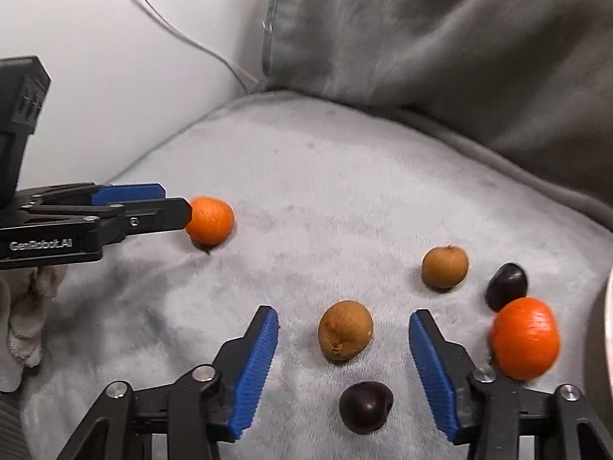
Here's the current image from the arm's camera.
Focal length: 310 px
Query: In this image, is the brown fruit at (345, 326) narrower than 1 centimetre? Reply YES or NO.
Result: NO.
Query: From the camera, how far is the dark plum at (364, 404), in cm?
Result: 11.5 centimetres.
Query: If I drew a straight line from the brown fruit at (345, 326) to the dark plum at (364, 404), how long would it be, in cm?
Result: 3.8 centimetres.
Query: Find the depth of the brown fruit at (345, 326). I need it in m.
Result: 0.136 metres.
